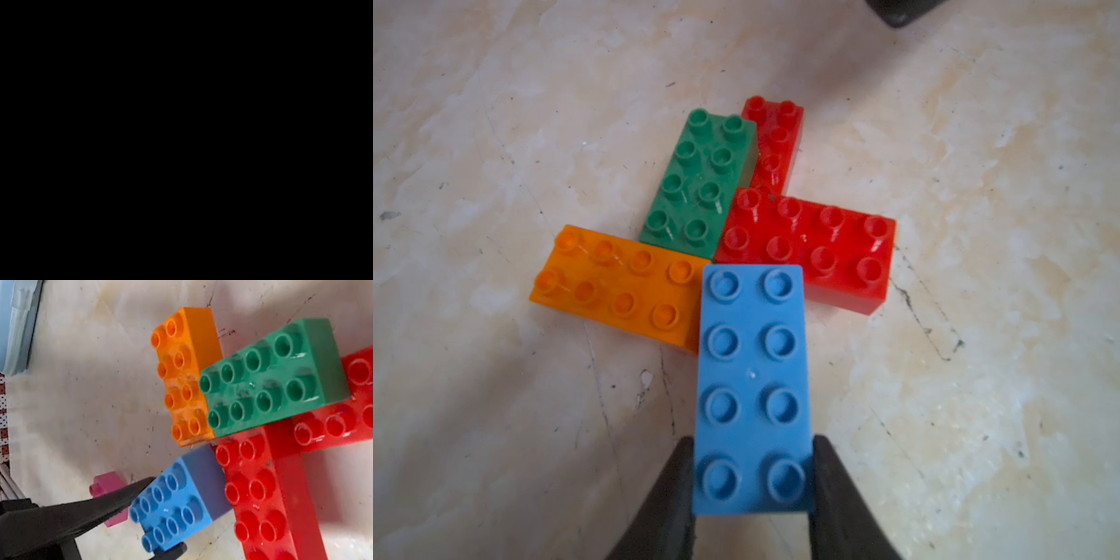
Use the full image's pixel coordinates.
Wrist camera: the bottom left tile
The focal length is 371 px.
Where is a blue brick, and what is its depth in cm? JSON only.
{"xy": [179, 504], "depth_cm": 18.0}
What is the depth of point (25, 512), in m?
0.195
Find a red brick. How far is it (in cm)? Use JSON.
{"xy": [269, 504], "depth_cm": 15.7}
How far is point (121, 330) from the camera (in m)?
0.308
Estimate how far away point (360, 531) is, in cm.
16.9
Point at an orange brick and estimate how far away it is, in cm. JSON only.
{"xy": [184, 372], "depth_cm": 18.9}
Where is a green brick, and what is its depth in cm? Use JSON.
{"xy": [276, 378], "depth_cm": 14.6}
